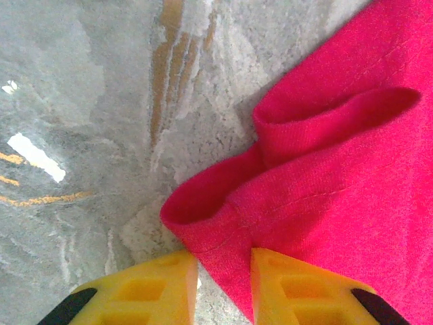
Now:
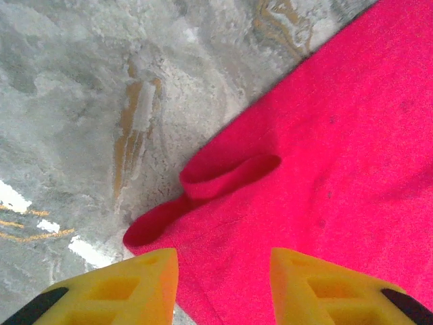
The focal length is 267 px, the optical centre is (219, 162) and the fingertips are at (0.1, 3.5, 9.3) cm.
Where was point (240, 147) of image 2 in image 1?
[349, 72]
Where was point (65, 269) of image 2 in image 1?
[81, 248]
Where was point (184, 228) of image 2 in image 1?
[255, 198]
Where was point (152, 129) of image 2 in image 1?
[212, 34]
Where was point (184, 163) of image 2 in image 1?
[258, 96]
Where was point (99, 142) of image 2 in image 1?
[127, 51]
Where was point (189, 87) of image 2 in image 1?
out of view
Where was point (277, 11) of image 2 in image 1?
out of view
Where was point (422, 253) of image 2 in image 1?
out of view
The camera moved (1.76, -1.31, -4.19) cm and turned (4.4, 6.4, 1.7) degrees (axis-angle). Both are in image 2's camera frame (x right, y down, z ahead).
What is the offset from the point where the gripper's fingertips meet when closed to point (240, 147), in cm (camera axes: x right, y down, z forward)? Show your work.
Match in image 1: (349, 72)
Lens distortion: small
Corrected for the turn = (349, 72) rotated by (-4.4, -6.4, -1.7) degrees = (309, 95)
Shift in x = 309 - 240 = 69 px
Pixels from centre = 309 - 219 = 90 px
Depth = (focal length * move right - pixels from centre * move ahead) / shift = (267 * 1.76 - 90 * (-4.19)) / 69 = (469.92 - (-377.1)) / 69 = 847.02 / 69 = 12.3 cm
Right of the camera = (x - centre x) * depth / focal length = (240 - 219) * 12.3 / 267 = 1.0 cm
Down from the camera = (y - centre y) * depth / focal length = (147 - 162) * 12.3 / 267 = -0.7 cm
Offset = (right, down, depth) - fingertips = (1.0, -0.7, 12.3) - (0.1, 3.5, 9.3) = (0.9, -4.2, 3.0) cm
If I closed now, would that point be between the fingertips? no
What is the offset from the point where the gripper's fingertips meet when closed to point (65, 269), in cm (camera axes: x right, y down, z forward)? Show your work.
Match in image 1: (81, 248)
Lens distortion: small
Corrected for the turn = (81, 248) rotated by (-4.4, -6.4, -1.7) degrees = (39, 283)
Shift in x = 39 - 65 = -26 px
Pixels from centre = 39 - 219 = -180 px
Depth = (focal length * move right - pixels from centre * move ahead) / shift = (267 * 1.76 - (-180) * (-4.19)) / (-26) = (469.92 - 754.2) / (-26) = -284.28 / (-26) = 10.9 cm
Right of the camera = (x - centre x) * depth / focal length = (65 - 219) * 10.9 / 267 = -6.3 cm
Down from the camera = (y - centre y) * depth / focal length = (269 - 162) * 10.9 / 267 = 4.4 cm
Offset = (right, down, depth) - fingertips = (-6.3, 4.4, 10.9) - (0.1, 3.5, 9.3) = (-6.4, 0.9, 1.6) cm
If I closed now, would that point be between the fingertips? no
